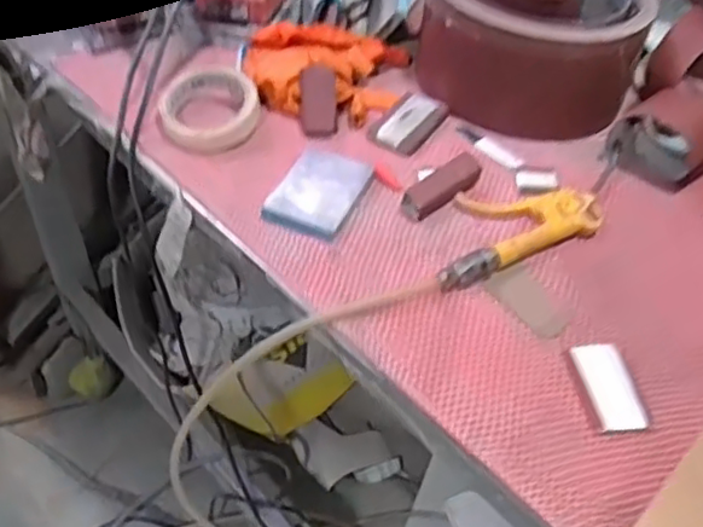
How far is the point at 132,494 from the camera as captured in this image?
1209 millimetres

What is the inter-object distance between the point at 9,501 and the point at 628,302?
107.5 centimetres

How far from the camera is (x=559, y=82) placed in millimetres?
750

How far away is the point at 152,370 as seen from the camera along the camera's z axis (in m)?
1.118

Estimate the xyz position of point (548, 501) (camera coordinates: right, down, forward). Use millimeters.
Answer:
(128, 154, 482)

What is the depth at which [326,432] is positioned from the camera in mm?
1336

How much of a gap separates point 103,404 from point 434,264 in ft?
2.954

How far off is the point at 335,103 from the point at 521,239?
238 mm

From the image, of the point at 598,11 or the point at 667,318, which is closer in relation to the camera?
the point at 667,318

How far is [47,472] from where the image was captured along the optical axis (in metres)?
1.268

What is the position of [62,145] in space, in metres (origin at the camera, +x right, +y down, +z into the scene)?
(-0.451, -0.184, 1.158)

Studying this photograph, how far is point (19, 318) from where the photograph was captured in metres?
1.365

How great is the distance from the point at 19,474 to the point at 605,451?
1086mm

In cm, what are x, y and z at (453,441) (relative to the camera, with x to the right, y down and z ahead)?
(7.0, 12.2, 50.8)

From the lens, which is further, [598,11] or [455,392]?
[598,11]

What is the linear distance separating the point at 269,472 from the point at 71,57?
2.473 feet

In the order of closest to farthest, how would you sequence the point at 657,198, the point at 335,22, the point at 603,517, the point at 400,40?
1. the point at 603,517
2. the point at 657,198
3. the point at 335,22
4. the point at 400,40

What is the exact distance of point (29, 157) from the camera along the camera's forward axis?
2.857 ft

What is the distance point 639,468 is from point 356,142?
390 mm

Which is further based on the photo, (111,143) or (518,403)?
(111,143)

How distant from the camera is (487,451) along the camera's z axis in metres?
0.501

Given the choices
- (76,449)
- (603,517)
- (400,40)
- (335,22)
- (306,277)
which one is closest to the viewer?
(603,517)

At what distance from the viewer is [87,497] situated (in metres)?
1.231
